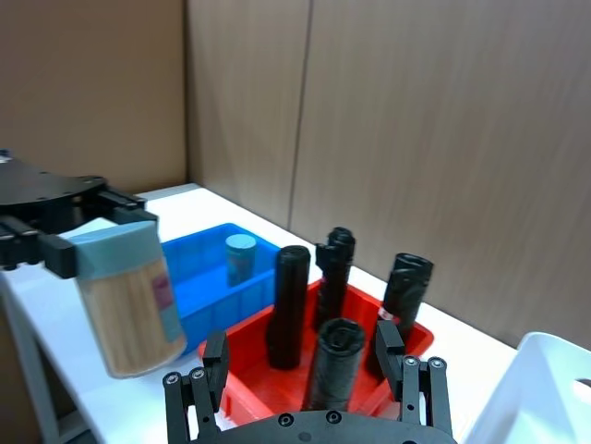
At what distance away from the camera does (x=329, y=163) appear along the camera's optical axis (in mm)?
699

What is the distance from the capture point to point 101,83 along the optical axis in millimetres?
780

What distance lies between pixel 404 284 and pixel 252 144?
1.741 feet

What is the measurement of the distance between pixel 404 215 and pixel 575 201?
0.237m

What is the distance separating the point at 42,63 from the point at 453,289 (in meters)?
0.856

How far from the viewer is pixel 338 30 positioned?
616 millimetres

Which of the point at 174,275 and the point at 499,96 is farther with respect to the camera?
the point at 174,275

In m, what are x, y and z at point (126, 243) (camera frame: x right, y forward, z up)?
(-0.087, 0.189, -0.011)

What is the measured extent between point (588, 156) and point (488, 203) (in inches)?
4.98

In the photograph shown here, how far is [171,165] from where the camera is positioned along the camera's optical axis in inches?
38.75

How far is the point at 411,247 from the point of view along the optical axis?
0.627 m

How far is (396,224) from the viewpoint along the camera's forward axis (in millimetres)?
634

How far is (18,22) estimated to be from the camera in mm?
644

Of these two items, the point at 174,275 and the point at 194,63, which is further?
the point at 194,63

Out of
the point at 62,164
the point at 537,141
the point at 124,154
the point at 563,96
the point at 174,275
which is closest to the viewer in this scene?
the point at 563,96

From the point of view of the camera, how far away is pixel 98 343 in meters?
0.200

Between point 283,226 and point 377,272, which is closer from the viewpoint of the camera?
point 377,272

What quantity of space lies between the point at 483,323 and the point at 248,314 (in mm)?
370

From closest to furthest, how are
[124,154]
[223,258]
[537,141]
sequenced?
1. [537,141]
2. [223,258]
3. [124,154]

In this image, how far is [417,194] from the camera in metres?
0.594

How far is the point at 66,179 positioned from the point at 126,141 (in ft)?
2.252

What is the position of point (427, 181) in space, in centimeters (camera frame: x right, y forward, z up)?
(21.2, 57.8, 6.5)

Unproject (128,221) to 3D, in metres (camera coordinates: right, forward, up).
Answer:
(-0.105, 0.232, 0.001)
